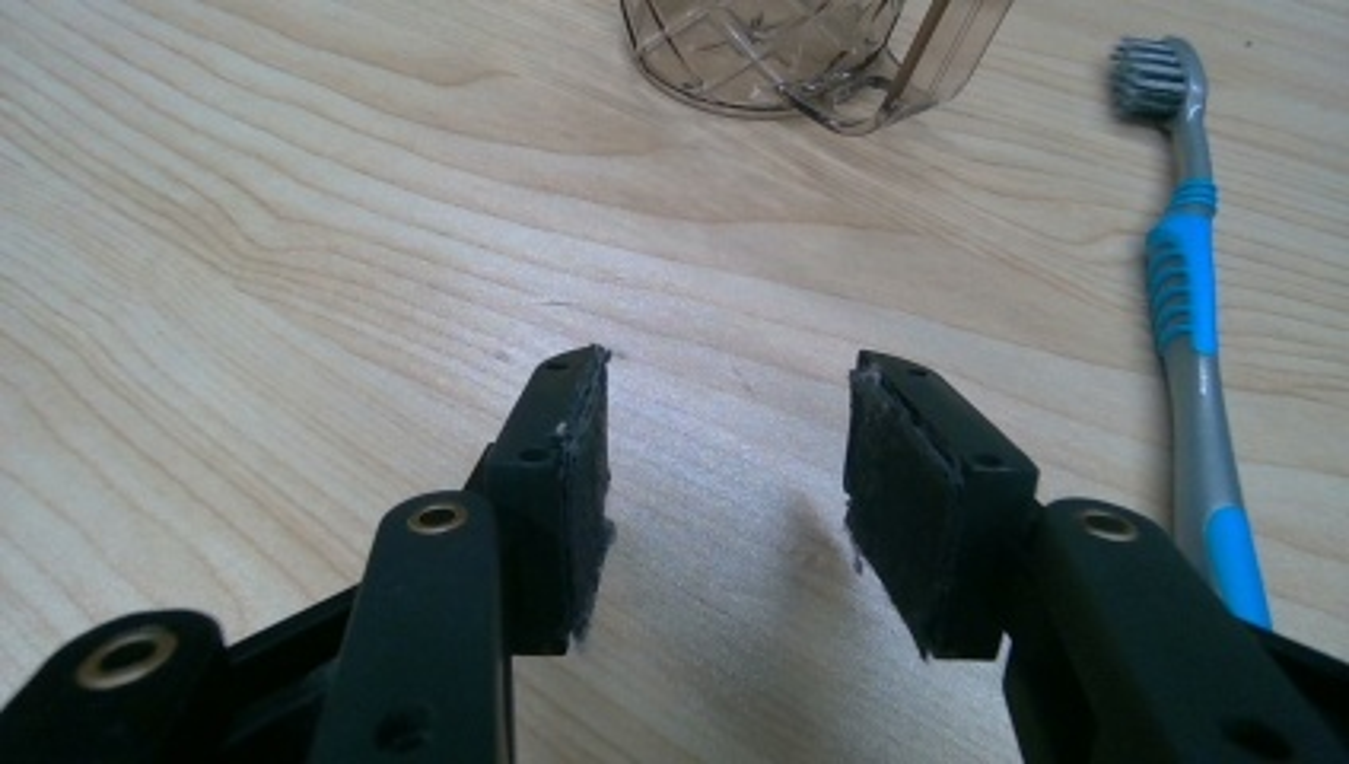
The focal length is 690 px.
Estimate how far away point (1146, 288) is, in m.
0.145
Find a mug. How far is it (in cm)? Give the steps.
Location: (796, 55)
Endpoints: (641, 68), (975, 68)
Apparent size = 975 − 641 = 334 px
Real size ≈ 7.8 cm
Depth = focal length × real size ÷ apparent size = 690 × 7.8 ÷ 334 = 16.1 cm
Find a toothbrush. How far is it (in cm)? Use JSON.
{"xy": [1188, 300], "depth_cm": 13.0}
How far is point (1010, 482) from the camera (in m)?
0.070
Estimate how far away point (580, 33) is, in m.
0.187
